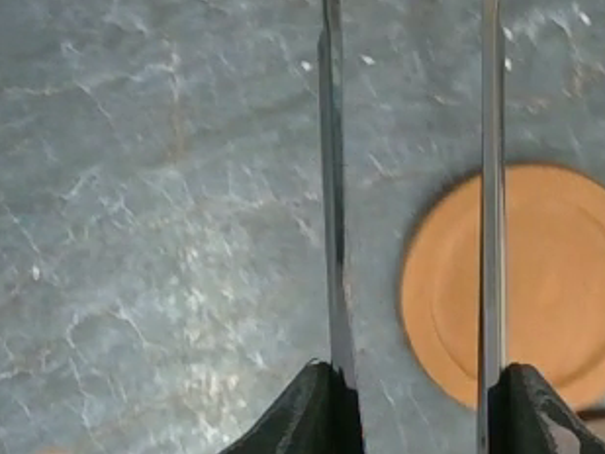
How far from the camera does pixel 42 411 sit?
304mm

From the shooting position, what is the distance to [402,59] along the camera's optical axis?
0.953ft

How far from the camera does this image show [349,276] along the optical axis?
0.29 metres

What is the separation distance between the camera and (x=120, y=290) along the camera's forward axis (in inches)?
11.84

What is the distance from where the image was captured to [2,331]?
11.97 inches

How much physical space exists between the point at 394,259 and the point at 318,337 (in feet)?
0.12

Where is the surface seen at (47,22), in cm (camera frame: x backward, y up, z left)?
(-29.9, 6.7, 8.2)

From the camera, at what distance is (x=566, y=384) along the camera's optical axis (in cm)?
28.3

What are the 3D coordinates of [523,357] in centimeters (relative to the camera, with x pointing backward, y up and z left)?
(-28.5, -4.5, -7.7)

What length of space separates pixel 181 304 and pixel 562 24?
163 mm

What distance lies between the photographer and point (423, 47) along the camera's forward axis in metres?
0.29

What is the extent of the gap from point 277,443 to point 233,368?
19.6 centimetres

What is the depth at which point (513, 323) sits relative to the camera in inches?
11.21

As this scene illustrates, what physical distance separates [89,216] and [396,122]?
10.9 centimetres

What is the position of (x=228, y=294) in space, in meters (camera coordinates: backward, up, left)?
(-0.298, -0.024, 0.024)

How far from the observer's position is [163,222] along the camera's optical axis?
0.980 ft

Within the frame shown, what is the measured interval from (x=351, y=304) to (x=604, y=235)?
0.09 m

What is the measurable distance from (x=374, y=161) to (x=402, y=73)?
0.103 ft
